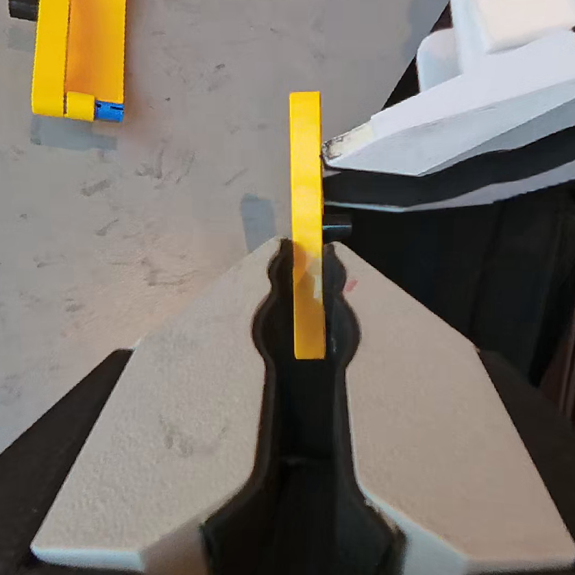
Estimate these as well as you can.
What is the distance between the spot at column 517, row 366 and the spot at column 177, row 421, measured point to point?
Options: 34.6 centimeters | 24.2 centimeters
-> 24.2 centimeters
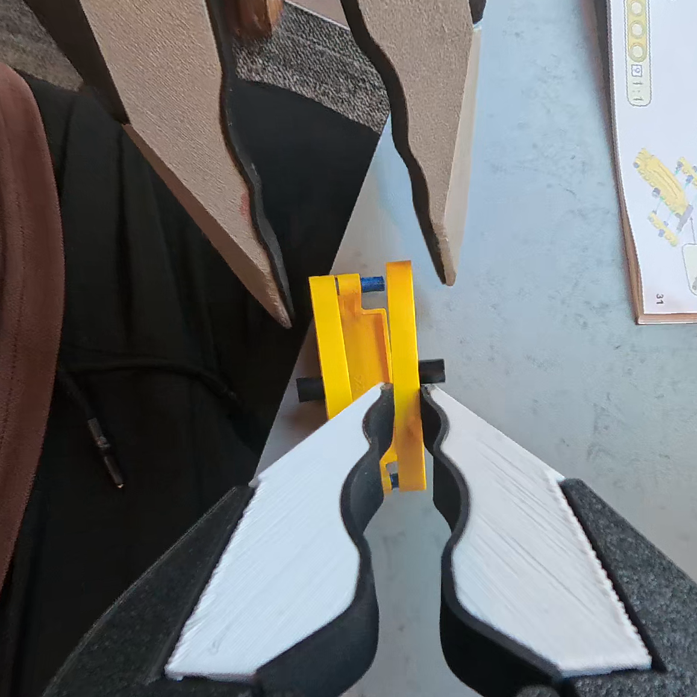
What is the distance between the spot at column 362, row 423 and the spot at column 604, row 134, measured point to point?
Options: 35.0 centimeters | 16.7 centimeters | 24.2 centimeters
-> 16.7 centimeters
